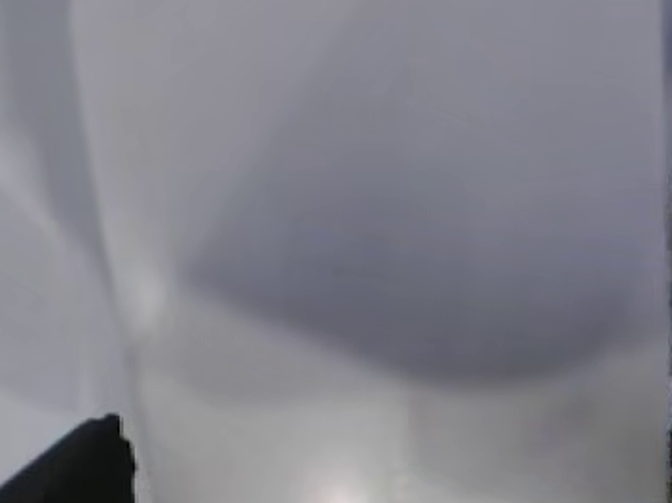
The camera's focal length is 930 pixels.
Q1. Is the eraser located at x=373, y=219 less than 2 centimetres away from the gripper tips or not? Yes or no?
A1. No.

